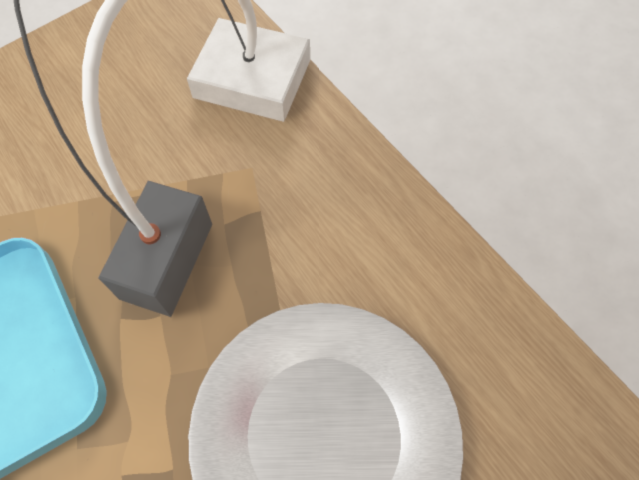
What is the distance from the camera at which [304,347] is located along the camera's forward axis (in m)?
0.520

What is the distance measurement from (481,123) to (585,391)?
3.121 ft

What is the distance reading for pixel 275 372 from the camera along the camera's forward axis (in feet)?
1.685

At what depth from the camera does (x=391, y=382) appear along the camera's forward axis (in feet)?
1.668

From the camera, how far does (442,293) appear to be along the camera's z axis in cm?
55.1

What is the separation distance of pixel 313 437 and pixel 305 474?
0.030m

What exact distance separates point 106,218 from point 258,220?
0.158 meters

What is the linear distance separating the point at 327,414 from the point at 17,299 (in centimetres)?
31.8

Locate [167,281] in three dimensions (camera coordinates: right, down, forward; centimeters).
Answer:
(-13.5, 3.7, 50.1)

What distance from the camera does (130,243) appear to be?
50.2cm

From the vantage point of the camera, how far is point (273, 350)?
1.694 ft

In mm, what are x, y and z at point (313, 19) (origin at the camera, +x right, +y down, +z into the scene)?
(-18, -575, 1499)

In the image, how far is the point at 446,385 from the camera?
1.643 ft

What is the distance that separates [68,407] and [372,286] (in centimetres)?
29.9

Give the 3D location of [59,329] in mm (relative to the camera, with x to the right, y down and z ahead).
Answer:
(-246, 85, 530)

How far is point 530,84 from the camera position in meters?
1.410

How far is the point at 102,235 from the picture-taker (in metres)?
0.574
